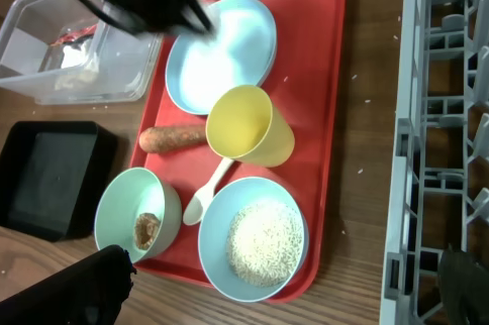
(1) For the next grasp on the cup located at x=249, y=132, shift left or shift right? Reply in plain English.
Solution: Looks like left.
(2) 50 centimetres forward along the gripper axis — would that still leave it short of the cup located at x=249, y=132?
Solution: No
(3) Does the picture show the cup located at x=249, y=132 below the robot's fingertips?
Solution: No.
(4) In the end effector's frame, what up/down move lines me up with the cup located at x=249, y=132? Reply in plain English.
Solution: Move the gripper 7.2 centimetres down.
